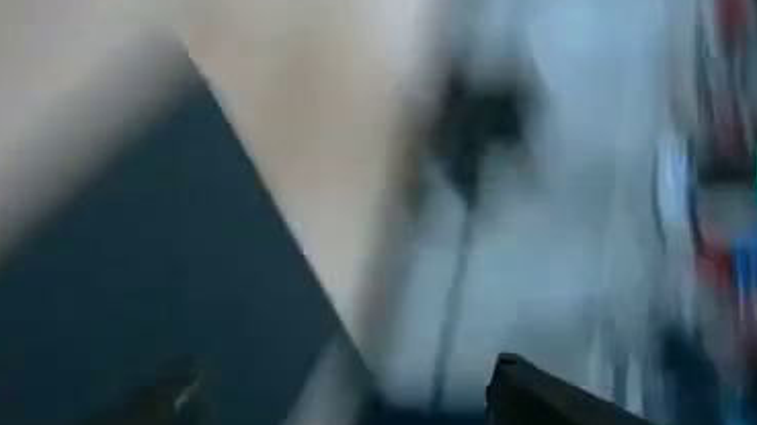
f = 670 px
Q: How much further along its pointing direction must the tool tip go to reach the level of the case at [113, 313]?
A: 5.4 cm
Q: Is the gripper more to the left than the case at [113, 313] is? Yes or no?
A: No
